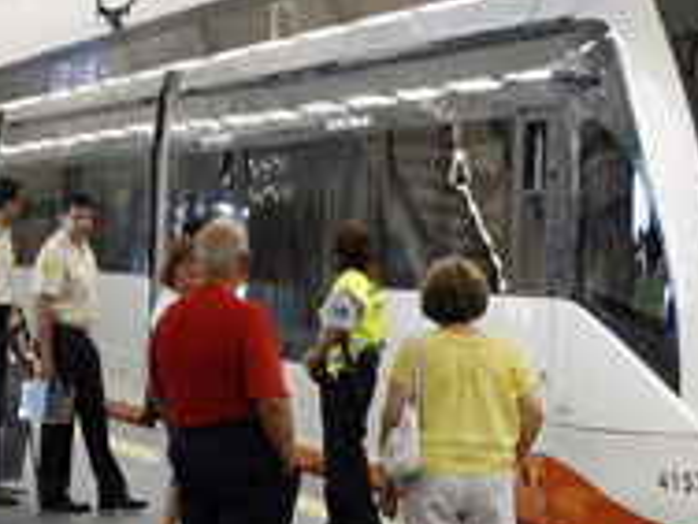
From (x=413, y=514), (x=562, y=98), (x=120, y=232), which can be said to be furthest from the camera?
(x=120, y=232)

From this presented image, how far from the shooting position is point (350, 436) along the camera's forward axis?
41.7ft

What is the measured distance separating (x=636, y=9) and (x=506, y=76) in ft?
4.32

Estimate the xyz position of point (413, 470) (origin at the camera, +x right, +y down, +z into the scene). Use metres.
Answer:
(0.20, 0.66, 8.36)

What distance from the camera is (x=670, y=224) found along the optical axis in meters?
12.3

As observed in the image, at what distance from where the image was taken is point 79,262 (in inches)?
547

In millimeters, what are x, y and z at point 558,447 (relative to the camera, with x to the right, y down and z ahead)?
(1028, 916, 13057)

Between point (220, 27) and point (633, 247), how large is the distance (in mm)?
7021

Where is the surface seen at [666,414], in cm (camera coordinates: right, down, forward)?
(146, 70, 1228)

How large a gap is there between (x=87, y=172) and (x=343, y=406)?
10.3 m

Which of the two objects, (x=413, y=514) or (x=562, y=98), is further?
(x=562, y=98)

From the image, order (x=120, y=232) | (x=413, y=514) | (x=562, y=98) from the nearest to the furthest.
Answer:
1. (x=413, y=514)
2. (x=562, y=98)
3. (x=120, y=232)

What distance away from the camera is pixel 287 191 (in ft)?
55.5

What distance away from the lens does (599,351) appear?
12.7 m

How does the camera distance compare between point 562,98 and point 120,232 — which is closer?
point 562,98

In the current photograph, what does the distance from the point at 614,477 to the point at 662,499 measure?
1.08 feet

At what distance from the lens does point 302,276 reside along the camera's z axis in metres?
16.7

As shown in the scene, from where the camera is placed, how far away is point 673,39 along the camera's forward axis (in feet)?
40.6

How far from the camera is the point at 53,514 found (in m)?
13.8

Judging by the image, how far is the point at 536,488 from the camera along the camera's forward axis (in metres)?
13.3

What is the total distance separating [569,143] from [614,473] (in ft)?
5.34

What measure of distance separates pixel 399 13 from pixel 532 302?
2.67m
